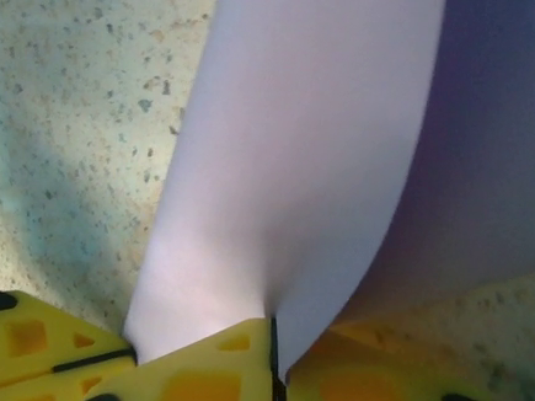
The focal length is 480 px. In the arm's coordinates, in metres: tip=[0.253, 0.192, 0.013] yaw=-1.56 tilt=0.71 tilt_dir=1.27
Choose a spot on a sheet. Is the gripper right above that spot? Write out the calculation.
Sheet: at (332, 112)
Where the gripper would land: (301, 327)
Error right in the image ≈ 0.010 m
Error up in the image ≈ 0.046 m
Image right, in the arm's axes = (cos(yaw), sin(yaw)) = (cos(-1.56), sin(-1.56)) = (0.011, -1.000)
Image up, in the arm's axes = (-sin(yaw), cos(yaw)) = (1.000, 0.011)
Move = error right · image right + error up · image up = 0.010 · (0.011, -1.000) + 0.046 · (1.000, 0.011) = (0.046, -0.009) m
New position = tip + move = (0.253, 0.192) + (0.046, -0.009) = (0.299, 0.183) m
Length of the move = √(0.046² + (-0.009)²) = 0.047 m
Lined up (within 0.02 m)? 0.047 ≥ 0.02, so no
